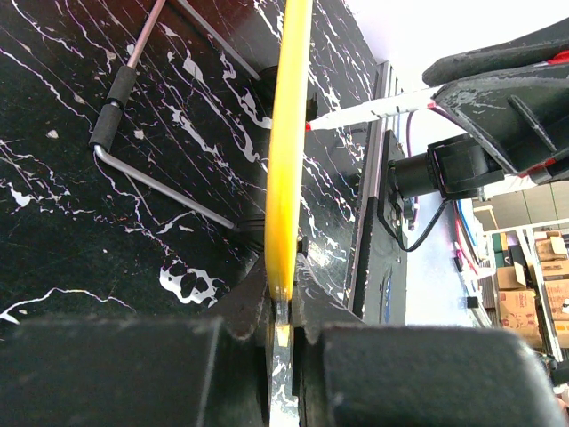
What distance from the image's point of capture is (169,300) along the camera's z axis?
203 mm

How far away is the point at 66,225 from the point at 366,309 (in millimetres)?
323

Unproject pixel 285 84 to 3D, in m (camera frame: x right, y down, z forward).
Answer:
(0.000, -0.033, 0.087)

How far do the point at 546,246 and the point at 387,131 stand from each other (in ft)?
12.113

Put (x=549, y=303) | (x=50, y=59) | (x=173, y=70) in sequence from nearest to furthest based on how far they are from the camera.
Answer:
(x=50, y=59)
(x=173, y=70)
(x=549, y=303)

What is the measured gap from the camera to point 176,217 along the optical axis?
219mm

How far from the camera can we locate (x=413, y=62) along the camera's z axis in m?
0.723

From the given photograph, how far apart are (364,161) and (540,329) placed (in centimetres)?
373.6

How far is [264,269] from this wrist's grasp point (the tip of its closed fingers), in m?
0.024

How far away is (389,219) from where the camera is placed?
0.499m

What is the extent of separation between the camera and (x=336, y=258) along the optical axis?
375 millimetres

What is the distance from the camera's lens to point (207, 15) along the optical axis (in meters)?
0.284

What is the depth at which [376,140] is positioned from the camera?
1.783ft

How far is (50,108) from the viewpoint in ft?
0.564

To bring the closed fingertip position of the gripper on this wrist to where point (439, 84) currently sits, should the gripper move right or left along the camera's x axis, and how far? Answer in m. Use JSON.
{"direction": "right", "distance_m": 0.083}

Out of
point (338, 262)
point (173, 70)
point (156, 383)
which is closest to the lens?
point (156, 383)

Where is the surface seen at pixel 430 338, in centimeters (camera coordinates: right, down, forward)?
(1.4, 1.2, 3.4)

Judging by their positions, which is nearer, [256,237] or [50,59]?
[50,59]

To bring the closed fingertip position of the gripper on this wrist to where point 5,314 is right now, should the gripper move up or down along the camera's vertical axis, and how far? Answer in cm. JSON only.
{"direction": "down", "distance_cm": 2.1}

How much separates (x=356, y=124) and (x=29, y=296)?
448 mm

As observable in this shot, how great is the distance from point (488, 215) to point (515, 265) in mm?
559

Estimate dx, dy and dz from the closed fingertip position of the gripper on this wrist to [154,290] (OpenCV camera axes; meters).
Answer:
(-0.073, 0.023, 0.047)

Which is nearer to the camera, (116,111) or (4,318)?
(4,318)

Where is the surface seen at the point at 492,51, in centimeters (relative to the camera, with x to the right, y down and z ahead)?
(10.4, -8.3, 17.3)

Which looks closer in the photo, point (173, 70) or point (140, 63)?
point (140, 63)

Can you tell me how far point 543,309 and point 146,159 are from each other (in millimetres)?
4047

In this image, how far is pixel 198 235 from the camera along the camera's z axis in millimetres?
231
